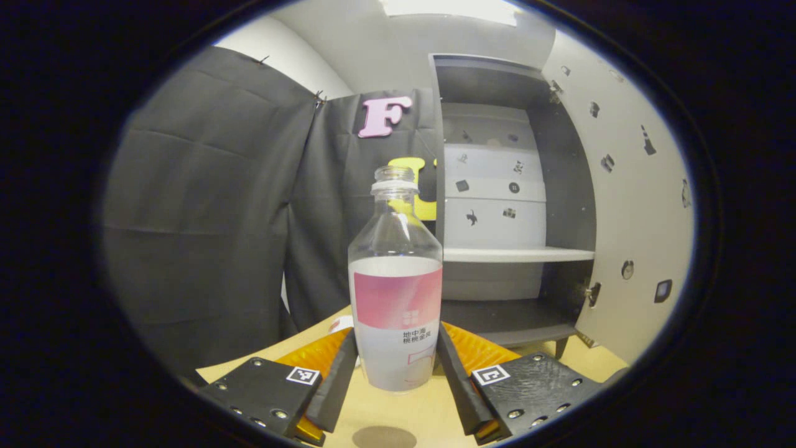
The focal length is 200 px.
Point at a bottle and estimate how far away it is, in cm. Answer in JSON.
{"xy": [393, 249], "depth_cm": 10.4}
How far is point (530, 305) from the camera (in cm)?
46.7
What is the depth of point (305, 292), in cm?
96.1
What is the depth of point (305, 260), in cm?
95.8
